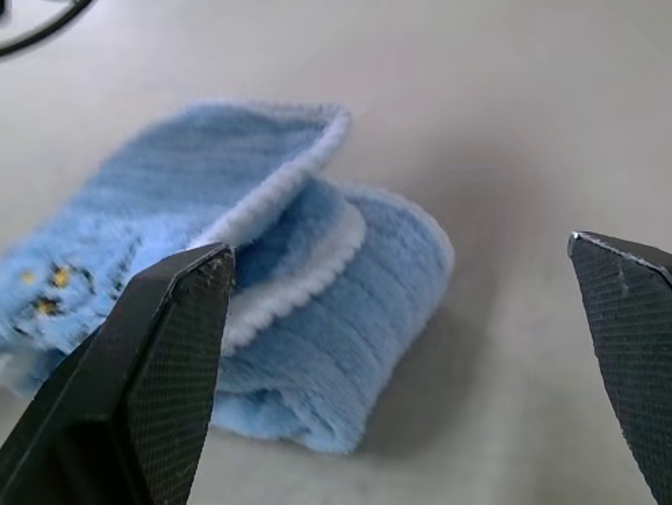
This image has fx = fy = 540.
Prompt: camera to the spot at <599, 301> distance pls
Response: Its depth is about 92 mm.

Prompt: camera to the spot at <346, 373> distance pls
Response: Its depth is about 152 mm.

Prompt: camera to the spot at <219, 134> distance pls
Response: Its depth is about 214 mm.

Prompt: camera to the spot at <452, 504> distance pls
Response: Its depth is about 154 mm.

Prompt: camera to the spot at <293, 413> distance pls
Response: Its depth is about 155 mm.

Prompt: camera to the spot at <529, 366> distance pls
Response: Its depth is about 177 mm.

